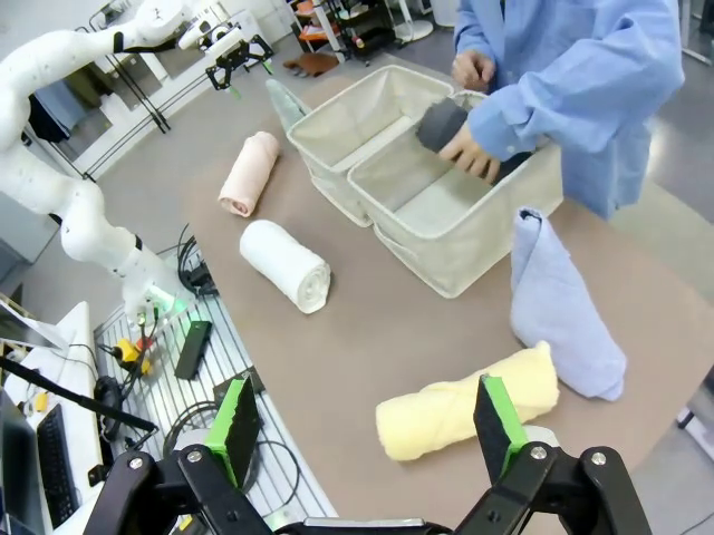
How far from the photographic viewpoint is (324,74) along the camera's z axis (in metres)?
3.057

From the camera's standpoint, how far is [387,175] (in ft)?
2.196

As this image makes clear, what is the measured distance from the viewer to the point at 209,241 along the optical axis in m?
0.886

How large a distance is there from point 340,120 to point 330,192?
0.552ft

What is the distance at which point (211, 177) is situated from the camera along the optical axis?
3.416 feet

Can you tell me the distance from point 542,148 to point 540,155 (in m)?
0.011

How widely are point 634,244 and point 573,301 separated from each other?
0.235 meters

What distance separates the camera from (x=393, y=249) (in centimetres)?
66.7

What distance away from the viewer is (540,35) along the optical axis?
53.0cm

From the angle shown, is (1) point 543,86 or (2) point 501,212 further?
(2) point 501,212

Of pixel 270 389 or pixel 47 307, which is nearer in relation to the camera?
pixel 270 389

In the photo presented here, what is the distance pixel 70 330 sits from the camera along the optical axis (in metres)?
1.061

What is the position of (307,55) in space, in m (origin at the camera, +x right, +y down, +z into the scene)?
(-0.456, -1.990, 3.250)

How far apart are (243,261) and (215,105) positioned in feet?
10.474

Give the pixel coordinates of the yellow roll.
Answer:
(470,414)

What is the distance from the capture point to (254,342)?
2.245 ft

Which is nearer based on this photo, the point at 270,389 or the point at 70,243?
the point at 270,389

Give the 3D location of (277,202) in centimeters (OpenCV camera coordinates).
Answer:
(-17.9, -16.4, 87.4)
